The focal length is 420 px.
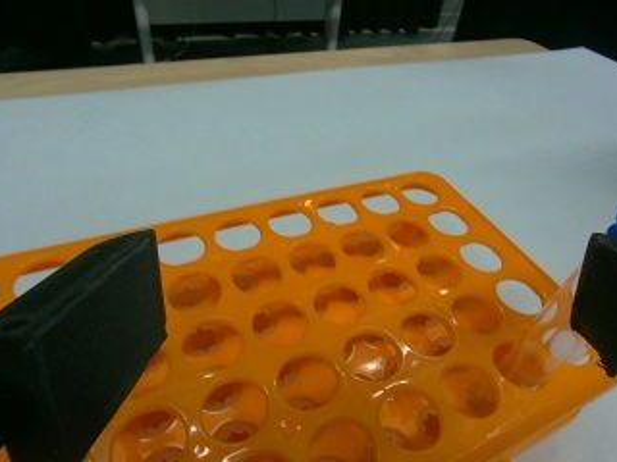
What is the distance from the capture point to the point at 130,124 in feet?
1.028

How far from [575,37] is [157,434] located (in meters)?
1.288

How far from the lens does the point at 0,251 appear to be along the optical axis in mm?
216

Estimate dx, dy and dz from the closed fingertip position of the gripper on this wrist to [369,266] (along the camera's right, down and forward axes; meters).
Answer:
(0.009, 0.006, 0.050)

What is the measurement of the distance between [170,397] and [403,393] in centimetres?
6.9

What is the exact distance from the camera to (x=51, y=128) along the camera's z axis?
301 millimetres

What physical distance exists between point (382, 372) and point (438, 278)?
5.0 centimetres

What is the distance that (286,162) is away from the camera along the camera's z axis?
296 millimetres

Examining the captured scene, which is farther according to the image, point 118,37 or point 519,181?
point 118,37

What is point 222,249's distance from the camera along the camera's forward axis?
0.164 meters

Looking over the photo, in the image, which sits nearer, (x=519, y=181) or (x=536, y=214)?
(x=536, y=214)

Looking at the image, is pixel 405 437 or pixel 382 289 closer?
pixel 405 437

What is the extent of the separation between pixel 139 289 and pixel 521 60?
22.14 inches

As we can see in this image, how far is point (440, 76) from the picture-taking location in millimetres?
439

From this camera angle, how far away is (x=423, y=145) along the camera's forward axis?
331 mm

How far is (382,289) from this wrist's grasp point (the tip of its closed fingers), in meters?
0.051

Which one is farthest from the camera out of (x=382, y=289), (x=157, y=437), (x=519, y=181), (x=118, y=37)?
(x=118, y=37)

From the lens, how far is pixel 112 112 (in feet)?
1.060

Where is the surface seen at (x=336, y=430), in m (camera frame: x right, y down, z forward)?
(0.008, 0.057, 0.119)

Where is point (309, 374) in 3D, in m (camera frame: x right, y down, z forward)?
(0.000, 0.045, 0.131)

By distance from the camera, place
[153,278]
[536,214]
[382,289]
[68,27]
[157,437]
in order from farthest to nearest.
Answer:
[68,27], [536,214], [382,289], [157,437], [153,278]

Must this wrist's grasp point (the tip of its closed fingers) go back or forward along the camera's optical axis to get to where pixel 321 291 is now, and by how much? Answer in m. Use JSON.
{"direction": "forward", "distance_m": 0.040}

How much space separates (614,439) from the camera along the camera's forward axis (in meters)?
0.167

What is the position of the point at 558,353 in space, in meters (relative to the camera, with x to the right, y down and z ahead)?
(0.080, 0.040, 0.130)

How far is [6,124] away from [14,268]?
0.206 metres

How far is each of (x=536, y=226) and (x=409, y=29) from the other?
2542 mm

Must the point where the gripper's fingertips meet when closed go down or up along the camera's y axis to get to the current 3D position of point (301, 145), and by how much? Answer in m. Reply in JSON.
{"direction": "up", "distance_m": 0.072}
